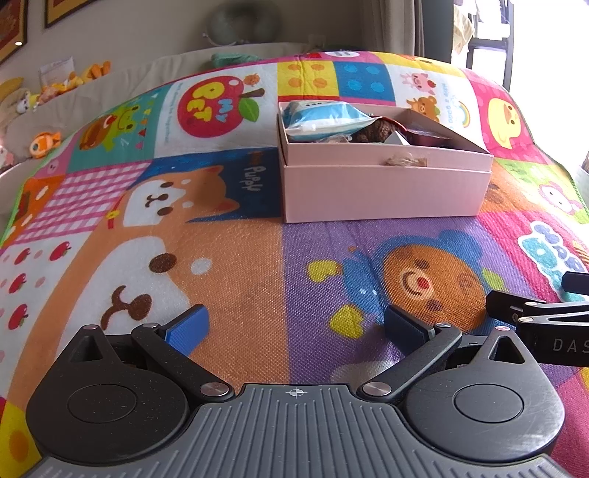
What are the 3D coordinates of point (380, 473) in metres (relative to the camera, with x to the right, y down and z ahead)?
(0.015, 0.041, 0.034)

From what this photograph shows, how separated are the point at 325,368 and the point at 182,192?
0.244 meters

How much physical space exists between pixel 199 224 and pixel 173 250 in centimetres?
3.8

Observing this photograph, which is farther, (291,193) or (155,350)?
(291,193)

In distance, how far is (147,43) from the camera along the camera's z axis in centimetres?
92.4

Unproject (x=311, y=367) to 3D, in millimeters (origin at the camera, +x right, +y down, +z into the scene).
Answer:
(8, 64, 132)

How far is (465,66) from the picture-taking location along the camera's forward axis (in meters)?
2.221

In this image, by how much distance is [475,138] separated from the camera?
0.429m

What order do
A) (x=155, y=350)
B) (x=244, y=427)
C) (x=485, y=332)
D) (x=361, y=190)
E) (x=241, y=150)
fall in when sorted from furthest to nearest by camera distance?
(x=241, y=150) → (x=361, y=190) → (x=485, y=332) → (x=155, y=350) → (x=244, y=427)

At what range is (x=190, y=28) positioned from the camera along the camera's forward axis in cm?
91.0

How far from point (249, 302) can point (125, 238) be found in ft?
0.482

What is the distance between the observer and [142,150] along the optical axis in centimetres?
38.5

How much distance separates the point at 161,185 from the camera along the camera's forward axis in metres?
0.303

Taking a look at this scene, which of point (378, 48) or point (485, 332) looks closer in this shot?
point (485, 332)

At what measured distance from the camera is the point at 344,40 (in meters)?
1.000

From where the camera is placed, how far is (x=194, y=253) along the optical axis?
0.674ft

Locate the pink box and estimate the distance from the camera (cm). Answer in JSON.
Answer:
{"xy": [383, 191], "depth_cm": 21.9}

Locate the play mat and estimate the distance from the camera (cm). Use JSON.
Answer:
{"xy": [235, 279], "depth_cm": 18.3}

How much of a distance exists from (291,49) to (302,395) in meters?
1.153
